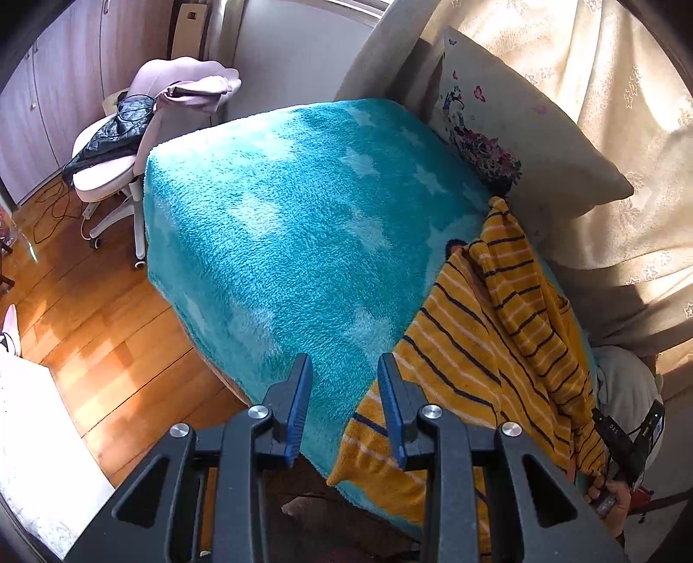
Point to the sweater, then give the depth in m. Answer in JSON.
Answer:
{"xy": [489, 346], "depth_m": 0.250}

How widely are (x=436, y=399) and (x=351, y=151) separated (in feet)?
1.022

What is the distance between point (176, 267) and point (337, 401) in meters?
0.208

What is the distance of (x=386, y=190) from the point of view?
0.315 meters

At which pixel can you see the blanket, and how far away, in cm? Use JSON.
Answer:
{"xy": [282, 216], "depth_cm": 24.4}

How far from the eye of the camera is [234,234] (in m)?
0.218

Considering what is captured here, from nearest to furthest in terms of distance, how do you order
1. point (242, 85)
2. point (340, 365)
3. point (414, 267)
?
point (340, 365) → point (414, 267) → point (242, 85)

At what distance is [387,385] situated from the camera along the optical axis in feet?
0.313

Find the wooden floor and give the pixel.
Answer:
[100, 338]

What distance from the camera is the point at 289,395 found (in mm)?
89

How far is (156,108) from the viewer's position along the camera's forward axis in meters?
0.418

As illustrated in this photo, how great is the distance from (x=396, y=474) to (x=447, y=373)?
10.6 centimetres

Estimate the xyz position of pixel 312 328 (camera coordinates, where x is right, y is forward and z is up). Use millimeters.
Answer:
(-28, 212, -30)

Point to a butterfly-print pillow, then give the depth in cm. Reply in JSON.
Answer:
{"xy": [511, 129], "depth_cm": 29.0}

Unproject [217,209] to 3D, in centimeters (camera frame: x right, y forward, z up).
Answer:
(-12.1, 22.0, 7.6)

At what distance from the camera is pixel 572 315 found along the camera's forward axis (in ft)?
1.235

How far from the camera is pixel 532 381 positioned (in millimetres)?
272

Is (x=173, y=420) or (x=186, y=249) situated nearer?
(x=186, y=249)

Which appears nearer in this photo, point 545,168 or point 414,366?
point 414,366

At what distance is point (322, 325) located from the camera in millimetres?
216

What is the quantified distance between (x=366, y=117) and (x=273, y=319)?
0.356 meters
